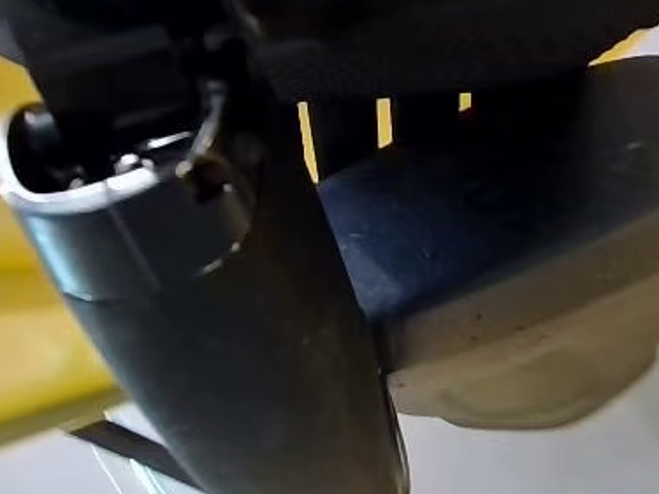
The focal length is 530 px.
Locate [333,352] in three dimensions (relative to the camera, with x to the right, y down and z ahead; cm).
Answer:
(0.0, 1.3, 6.5)

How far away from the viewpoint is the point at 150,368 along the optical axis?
61 millimetres

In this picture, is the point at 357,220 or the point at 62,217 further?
the point at 357,220

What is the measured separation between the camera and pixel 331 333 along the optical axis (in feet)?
0.21

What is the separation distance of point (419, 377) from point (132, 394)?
1.54 inches

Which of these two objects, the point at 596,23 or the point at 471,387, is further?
the point at 471,387

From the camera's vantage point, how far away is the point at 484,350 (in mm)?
75

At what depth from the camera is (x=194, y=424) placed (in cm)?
6.5

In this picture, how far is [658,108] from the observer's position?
7.1cm

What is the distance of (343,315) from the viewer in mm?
67

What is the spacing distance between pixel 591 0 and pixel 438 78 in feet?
0.05

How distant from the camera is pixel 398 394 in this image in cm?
7.9

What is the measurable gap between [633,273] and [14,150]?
76 mm

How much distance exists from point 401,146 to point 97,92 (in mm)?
43

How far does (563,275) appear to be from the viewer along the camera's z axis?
0.07m

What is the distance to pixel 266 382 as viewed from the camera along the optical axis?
0.06m

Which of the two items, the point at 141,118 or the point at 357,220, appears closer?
the point at 141,118

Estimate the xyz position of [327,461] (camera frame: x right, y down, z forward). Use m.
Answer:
(0.000, 0.029, 0.070)

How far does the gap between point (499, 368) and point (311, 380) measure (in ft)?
0.10

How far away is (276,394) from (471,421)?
0.04 m

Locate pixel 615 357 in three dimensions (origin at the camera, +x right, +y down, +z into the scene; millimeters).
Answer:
(47, 18, 82)
